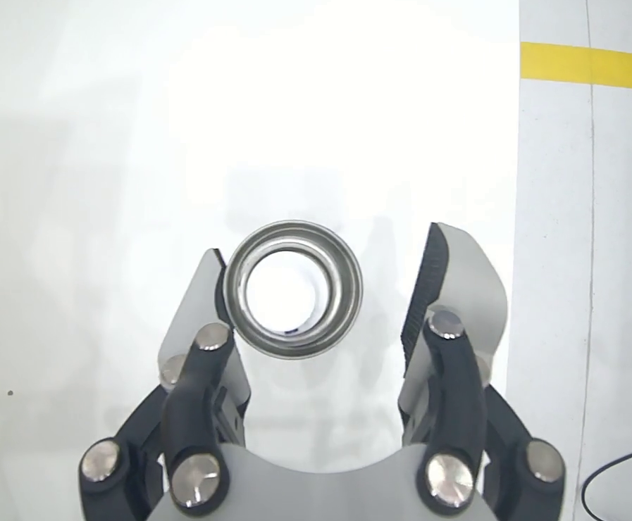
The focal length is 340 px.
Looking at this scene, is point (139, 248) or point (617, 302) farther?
point (617, 302)

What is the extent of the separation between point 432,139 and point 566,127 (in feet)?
2.593

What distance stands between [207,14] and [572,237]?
0.856 m

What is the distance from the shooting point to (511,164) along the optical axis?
0.613 feet

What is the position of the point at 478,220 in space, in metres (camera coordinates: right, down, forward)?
(0.094, -0.021, 0.190)

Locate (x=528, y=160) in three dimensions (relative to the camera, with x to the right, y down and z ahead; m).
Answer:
(0.495, -0.224, 0.737)

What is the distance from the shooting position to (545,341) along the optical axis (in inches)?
29.26

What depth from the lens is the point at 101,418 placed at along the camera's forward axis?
216 mm

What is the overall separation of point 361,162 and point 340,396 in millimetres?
135

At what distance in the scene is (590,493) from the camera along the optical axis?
0.740 meters

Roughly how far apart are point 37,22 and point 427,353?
11.44 inches

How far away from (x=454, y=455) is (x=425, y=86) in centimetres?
19.0

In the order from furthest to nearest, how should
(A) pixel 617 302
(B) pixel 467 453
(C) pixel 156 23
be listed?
1. (A) pixel 617 302
2. (C) pixel 156 23
3. (B) pixel 467 453

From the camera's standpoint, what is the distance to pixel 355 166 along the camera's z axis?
0.195 meters

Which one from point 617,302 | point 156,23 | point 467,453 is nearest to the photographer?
point 467,453

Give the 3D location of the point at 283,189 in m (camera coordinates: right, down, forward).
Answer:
(-0.020, -0.040, 0.199)

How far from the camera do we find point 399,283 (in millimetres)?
196

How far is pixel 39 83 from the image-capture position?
8.05 inches

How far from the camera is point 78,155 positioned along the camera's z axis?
0.677 feet

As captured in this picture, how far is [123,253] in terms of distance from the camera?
209mm

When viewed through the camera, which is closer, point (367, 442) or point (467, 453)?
point (467, 453)

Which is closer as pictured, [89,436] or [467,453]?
[467,453]

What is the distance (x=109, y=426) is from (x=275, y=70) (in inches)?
9.14
